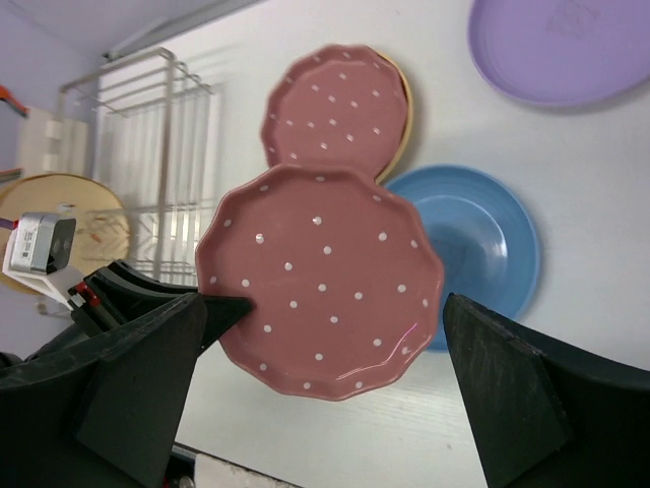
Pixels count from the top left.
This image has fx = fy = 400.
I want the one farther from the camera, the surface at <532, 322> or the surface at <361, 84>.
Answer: surface at <361, 84>
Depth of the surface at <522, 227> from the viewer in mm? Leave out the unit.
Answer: 391
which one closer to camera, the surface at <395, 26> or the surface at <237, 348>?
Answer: surface at <237, 348>
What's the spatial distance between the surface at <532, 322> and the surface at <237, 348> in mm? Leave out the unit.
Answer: 284
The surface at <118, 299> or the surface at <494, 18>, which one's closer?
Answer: surface at <118, 299>
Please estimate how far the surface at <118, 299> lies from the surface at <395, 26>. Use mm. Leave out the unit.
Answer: 445
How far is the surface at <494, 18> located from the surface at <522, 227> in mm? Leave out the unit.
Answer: 232
